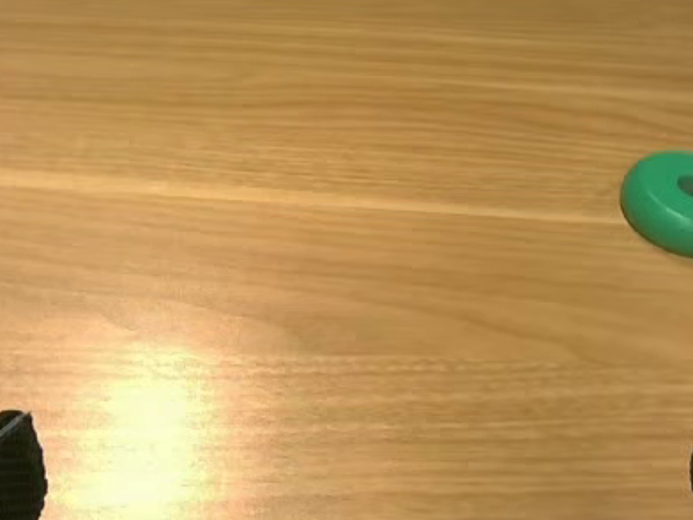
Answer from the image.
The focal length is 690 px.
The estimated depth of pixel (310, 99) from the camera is 365 mm.
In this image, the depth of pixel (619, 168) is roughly 341 mm.
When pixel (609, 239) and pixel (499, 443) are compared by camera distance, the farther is pixel (609, 239).
